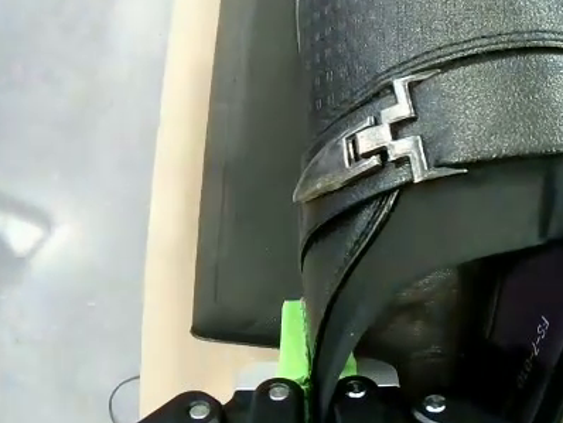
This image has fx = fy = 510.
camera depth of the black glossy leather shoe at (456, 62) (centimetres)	9
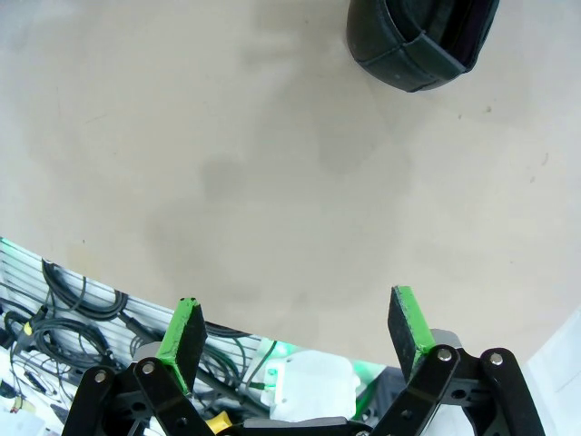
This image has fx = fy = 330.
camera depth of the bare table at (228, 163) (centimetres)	24
